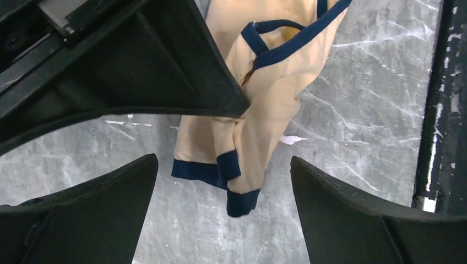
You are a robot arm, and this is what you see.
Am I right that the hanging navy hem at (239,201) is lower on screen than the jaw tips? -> yes
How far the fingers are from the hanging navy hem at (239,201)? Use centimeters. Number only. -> 2.7
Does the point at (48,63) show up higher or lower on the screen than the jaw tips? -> higher
